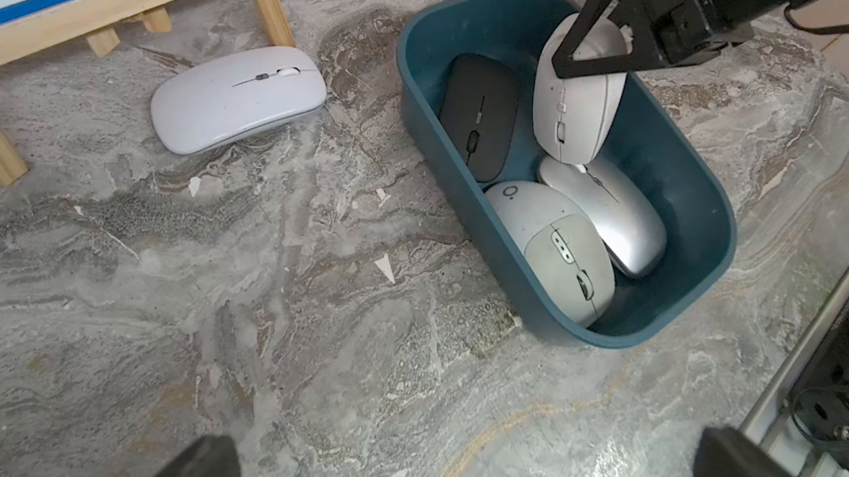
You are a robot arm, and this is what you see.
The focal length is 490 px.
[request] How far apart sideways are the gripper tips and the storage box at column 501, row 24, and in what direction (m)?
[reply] Around 0.027 metres right.
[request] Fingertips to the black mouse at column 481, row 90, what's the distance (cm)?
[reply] About 29.4 centimetres.
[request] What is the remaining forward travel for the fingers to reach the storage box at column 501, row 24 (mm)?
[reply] Around 335 millimetres forward.
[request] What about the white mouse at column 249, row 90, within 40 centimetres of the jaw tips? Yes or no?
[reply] Yes.
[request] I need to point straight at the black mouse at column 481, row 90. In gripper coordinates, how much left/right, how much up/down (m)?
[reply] Move 0.011 metres right and 0.029 metres down.
